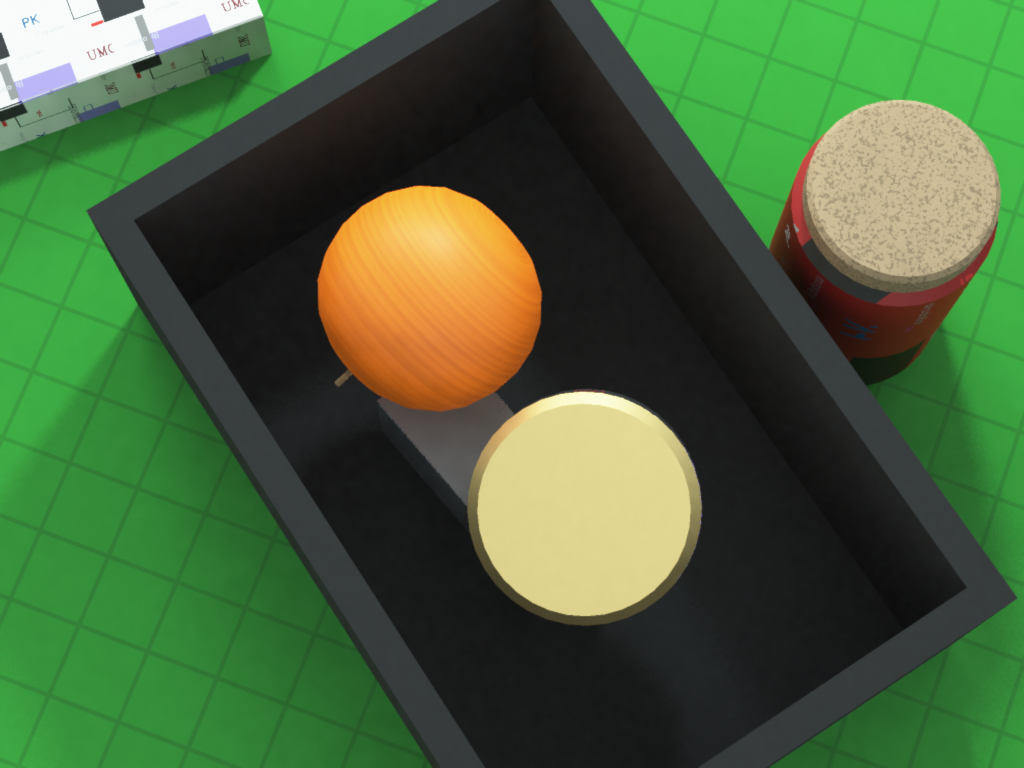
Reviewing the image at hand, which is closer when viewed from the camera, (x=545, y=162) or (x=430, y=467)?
(x=430, y=467)

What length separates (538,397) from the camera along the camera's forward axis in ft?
2.995

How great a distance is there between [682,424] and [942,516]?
0.155 m

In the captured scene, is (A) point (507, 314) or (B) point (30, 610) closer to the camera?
(A) point (507, 314)

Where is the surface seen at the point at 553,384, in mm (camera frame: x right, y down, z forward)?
(17, 0, 914)

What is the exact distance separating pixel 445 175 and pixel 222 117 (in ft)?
0.325

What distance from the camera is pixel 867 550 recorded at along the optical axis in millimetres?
870

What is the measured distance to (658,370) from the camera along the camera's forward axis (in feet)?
3.005

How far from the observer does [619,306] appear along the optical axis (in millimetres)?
923

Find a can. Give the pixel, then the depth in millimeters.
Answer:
(585, 507), 802 millimeters

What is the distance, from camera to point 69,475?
907 mm

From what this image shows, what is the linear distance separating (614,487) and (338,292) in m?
0.122

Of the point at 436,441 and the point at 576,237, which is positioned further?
the point at 576,237

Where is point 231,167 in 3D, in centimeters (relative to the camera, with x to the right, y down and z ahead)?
(-10.3, -8.0, 81.9)

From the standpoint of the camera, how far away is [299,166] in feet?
2.816

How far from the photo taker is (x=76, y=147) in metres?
0.942

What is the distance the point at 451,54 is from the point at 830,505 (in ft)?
0.761

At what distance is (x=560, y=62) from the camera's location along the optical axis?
0.869 metres
